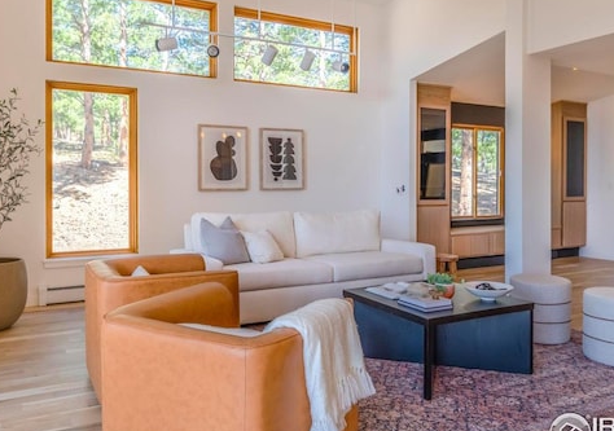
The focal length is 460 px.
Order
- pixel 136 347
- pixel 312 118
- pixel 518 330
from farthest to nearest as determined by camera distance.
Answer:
pixel 312 118 → pixel 518 330 → pixel 136 347

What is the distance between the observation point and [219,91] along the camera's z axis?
5.24m

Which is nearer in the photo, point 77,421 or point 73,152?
point 77,421

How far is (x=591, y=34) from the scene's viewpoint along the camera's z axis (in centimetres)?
390

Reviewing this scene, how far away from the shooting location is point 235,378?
1403 millimetres

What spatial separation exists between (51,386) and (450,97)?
557 cm

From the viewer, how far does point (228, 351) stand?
55.6 inches

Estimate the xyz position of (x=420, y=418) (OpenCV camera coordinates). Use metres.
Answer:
(0.56, 1.01, 2.36)

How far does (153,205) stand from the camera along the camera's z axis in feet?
16.2

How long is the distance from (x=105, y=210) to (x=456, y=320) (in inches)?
148

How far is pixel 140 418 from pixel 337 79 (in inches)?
203

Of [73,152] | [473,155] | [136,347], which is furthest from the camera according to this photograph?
[473,155]

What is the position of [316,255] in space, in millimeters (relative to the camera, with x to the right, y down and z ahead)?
(93, 393, 4593)

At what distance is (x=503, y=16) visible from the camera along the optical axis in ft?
14.9

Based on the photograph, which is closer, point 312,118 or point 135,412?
point 135,412

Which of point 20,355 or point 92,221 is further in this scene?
point 92,221

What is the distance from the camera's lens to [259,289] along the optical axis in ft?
12.6

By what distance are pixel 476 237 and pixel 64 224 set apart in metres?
5.33

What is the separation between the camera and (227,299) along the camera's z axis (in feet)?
7.91

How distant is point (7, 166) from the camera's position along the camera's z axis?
165 inches

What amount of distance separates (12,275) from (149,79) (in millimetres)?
2368

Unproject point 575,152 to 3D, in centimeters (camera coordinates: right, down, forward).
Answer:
(424, -101, 741)

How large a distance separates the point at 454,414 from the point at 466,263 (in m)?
4.60
